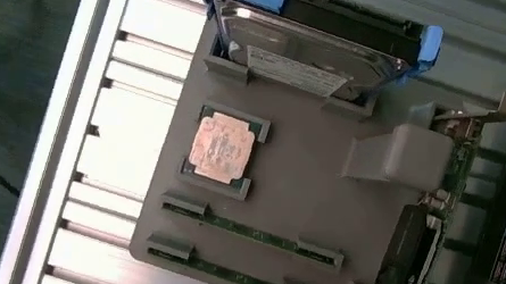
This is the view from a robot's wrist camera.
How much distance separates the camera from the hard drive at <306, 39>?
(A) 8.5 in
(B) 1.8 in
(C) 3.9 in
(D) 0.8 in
A
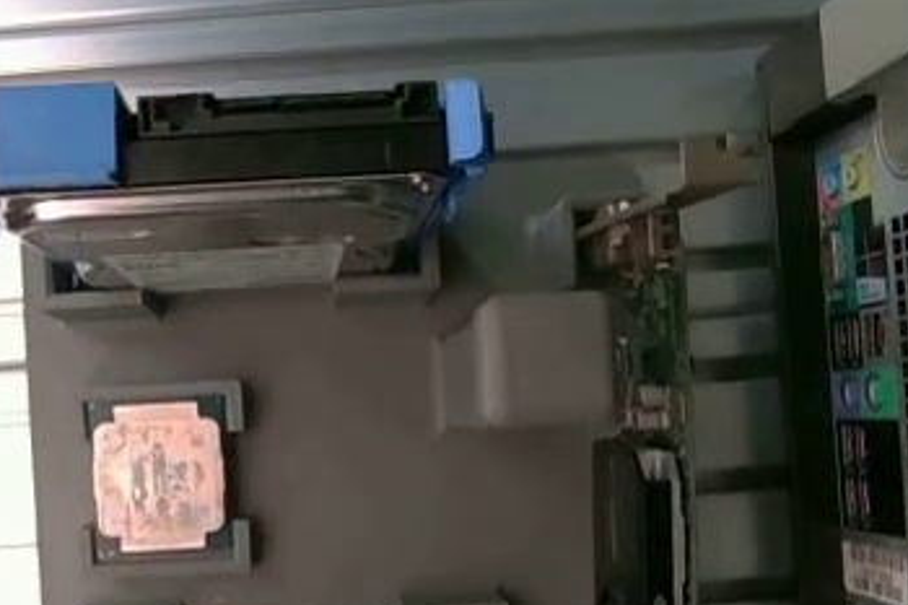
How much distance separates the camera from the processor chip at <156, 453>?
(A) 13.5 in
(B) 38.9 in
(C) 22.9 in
A
